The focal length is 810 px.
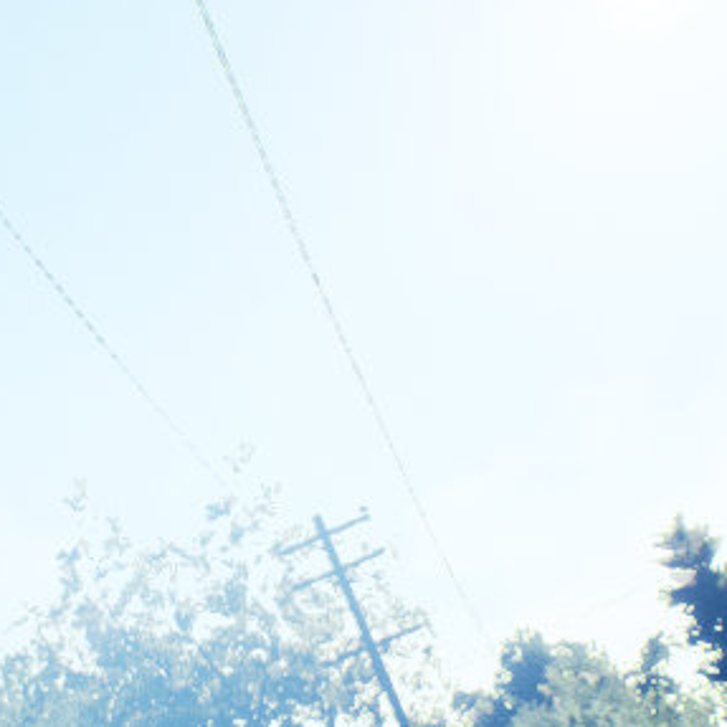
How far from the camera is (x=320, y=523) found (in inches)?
669

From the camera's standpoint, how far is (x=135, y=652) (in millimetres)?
38180

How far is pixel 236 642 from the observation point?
1510 inches

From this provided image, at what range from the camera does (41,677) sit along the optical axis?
6019cm

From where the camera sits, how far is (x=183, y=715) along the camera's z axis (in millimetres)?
38159
